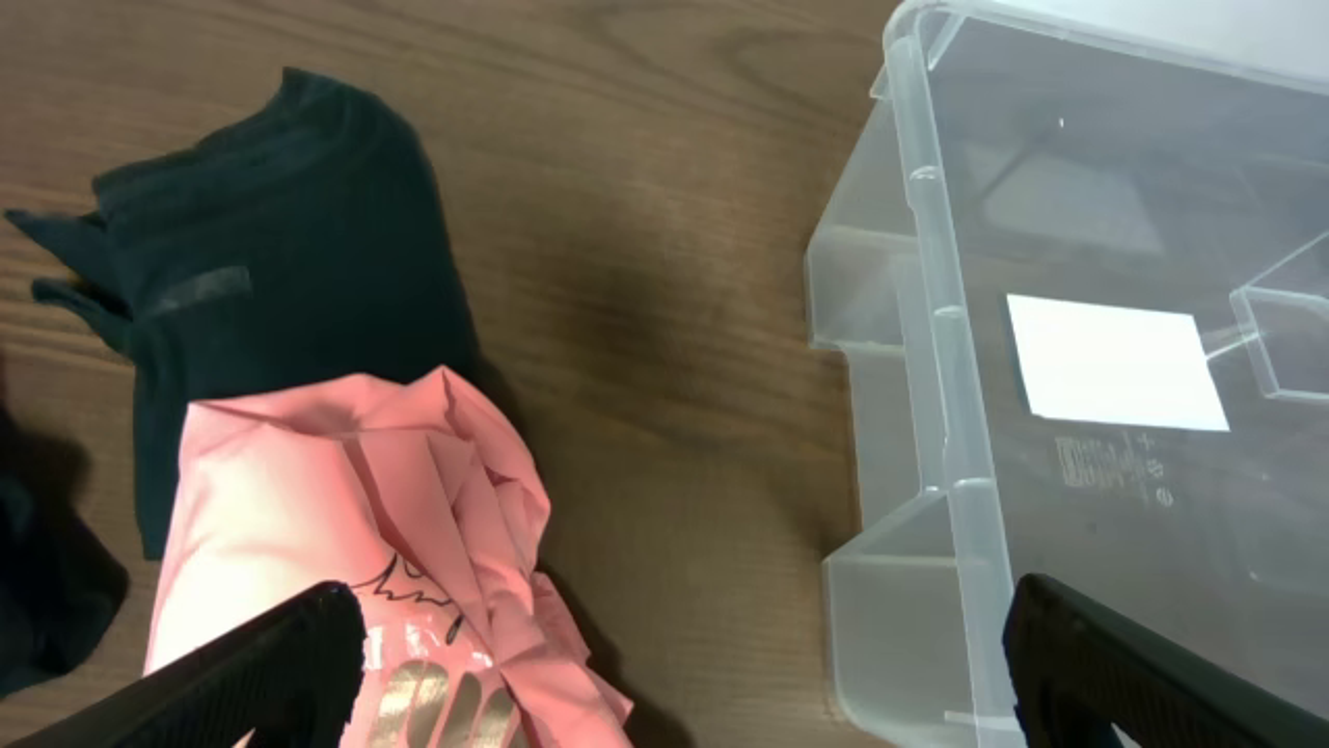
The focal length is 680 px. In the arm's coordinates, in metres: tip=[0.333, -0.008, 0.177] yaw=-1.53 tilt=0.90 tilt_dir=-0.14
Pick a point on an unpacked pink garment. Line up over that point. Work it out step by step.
Unpacked pink garment: at (362, 481)
Spot straight below the gripper: (571, 650)
Error right in the image ≈ -0.071 m
Error up in the image ≈ 0.047 m
Image right, in the arm's axes = (cos(yaw), sin(yaw)) = (cos(-1.53), sin(-1.53)) = (0.041, -0.999)
Image up, in the arm's axes = (-sin(yaw), cos(yaw)) = (0.999, 0.041)
Move = error right × image right + error up × image up = -0.071 × (0.041, -0.999) + 0.047 × (0.999, 0.041) = (0.044, 0.073) m
New position = tip + move = (0.333, -0.008) + (0.044, 0.073) = (0.377, 0.065) m
Length of the move = √(0.044² + 0.073²) = 0.085 m
Lined up to begin with (within 0.02 m)? 0.085 ≥ 0.02, so no
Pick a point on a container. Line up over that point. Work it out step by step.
Container: at (1087, 167)
Spot straight below the gripper: (571, 650)
Error right in the image ≈ 0.224 m
Error up in the image ≈ 0.211 m
Image right, in the arm's axes = (cos(yaw), sin(yaw)) = (cos(-1.53), sin(-1.53)) = (0.041, -0.999)
Image up, in the arm's axes = (-sin(yaw), cos(yaw)) = (0.999, 0.041)
Move = error right × image right + error up × image up = 0.224 × (0.041, -0.999) + 0.211 × (0.999, 0.041) = (0.220, -0.215) m
New position = tip + move = (0.333, -0.008) + (0.220, -0.215) = (0.553, -0.223) m
Length of the move = √(0.220² + (-0.215)²) = 0.308 m
Lined up to begin with (within 0.02 m)? 0.308 ≥ 0.02, so no
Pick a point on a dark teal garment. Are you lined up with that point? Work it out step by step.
Dark teal garment: at (260, 258)
Spot straight below the gripper: (571, 650)
Error right in the image ≈ -0.131 m
Error up in the image ≈ 0.141 m
Image right, in the arm's axes = (cos(yaw), sin(yaw)) = (cos(-1.53), sin(-1.53)) = (0.041, -0.999)
Image up, in the arm's axes = (-sin(yaw), cos(yaw)) = (0.999, 0.041)
Move = error right × image right + error up × image up = -0.131 × (0.041, -0.999) + 0.141 × (0.999, 0.041) = (0.135, 0.137) m
New position = tip + move = (0.333, -0.008) + (0.135, 0.137) = (0.468, 0.129) m
Length of the move = √(0.135² + 0.137²) = 0.192 m
Lined up (within 0.02 m)? 0.192 ≥ 0.02, so no
